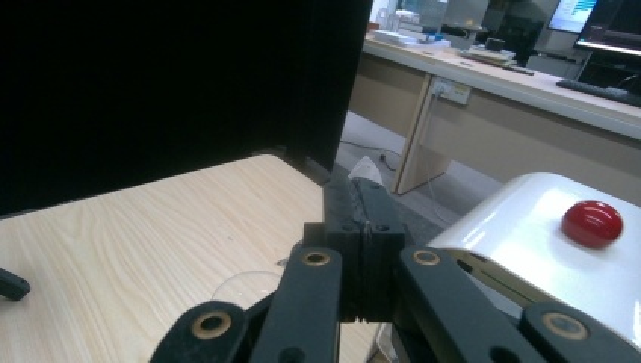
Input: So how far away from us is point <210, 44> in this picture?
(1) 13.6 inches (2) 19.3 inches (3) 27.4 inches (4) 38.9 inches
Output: 4
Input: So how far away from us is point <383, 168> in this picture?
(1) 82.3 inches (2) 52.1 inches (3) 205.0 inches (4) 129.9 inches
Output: 1
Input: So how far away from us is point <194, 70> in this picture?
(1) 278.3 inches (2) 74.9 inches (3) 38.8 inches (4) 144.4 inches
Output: 3
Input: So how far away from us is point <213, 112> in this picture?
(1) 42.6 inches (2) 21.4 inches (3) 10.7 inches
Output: 1
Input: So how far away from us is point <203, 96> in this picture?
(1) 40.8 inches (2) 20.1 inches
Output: 1
